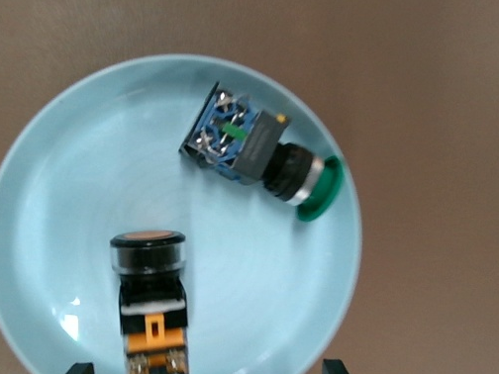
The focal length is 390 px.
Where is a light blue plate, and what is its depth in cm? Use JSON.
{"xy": [94, 170], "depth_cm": 18.8}
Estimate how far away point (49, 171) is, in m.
0.181
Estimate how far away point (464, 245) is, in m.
0.258
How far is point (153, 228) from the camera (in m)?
0.199
